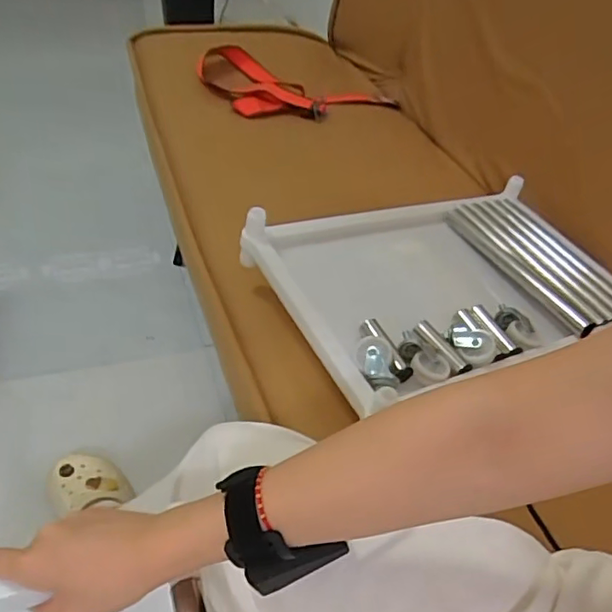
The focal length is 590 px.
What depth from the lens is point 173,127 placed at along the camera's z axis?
3.501 ft

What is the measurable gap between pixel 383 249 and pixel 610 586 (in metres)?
0.488

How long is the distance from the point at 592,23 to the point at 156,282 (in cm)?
99.7

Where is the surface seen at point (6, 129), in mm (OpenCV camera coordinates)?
(-686, -399, 1415)

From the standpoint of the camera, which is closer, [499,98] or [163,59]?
[499,98]

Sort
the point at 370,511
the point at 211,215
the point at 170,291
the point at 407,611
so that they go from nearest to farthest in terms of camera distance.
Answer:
the point at 370,511, the point at 407,611, the point at 211,215, the point at 170,291

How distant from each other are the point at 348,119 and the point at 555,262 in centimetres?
56.1

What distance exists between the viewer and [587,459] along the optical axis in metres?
0.256

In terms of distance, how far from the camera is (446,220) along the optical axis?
2.698 feet

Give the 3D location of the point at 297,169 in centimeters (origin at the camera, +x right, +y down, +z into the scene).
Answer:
(-1.3, -25.4, 113.3)

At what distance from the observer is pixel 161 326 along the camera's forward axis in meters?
1.222

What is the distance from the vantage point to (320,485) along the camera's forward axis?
304 mm

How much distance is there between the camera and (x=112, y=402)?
3.464 feet

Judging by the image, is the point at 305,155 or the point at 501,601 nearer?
the point at 501,601

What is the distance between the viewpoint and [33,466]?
3.156 ft

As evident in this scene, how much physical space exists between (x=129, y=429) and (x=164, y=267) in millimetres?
457

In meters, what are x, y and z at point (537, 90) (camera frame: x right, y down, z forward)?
(0.446, -0.408, 1.152)

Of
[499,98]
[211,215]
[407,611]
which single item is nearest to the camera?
[407,611]

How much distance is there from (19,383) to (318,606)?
2.866ft

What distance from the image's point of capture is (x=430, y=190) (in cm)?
122.6

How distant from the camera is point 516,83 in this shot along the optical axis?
1145mm

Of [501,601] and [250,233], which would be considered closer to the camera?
[501,601]

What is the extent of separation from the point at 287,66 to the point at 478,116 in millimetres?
514
